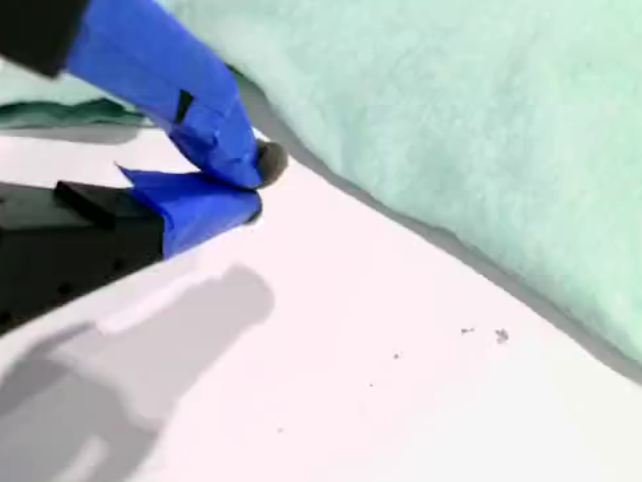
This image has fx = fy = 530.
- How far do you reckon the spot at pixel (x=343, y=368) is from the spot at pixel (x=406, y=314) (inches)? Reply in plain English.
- The spot at pixel (x=343, y=368) and the spot at pixel (x=406, y=314) are 0.8 in apart.
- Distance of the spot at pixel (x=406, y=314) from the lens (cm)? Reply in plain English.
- The camera is separated from the spot at pixel (x=406, y=314) by 12.9 cm.
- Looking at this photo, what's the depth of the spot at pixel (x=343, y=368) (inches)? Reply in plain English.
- The camera sees the spot at pixel (x=343, y=368) at a depth of 4.9 in.
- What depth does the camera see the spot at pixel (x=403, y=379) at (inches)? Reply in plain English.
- In camera coordinates, the spot at pixel (x=403, y=379) has a depth of 4.8 in.
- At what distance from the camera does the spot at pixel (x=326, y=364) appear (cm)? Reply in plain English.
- The estimated depth of the spot at pixel (x=326, y=364) from the camera is 12.5 cm.
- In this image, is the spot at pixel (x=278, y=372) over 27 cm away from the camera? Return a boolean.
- false
